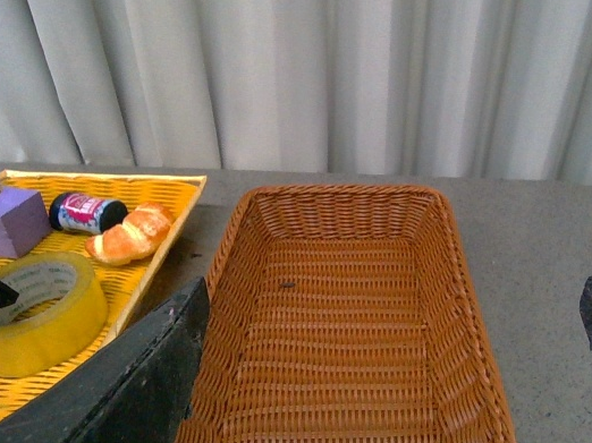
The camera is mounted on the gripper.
In image terms, is the tape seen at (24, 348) left of the end effector?

yes

Tell me whether the basket seen at (346, 344) sits left of the fingers.

yes

Is the tape beyond where the jaws end up after a 40 centimeters advance along their pointing direction?

no

Wrist camera view: which way, up or down, to aim the gripper at the basket seen at (346, 344)?

down

In the direction the gripper is pointing, how far off is the basket seen at (346, 344)?

21.0 centimeters

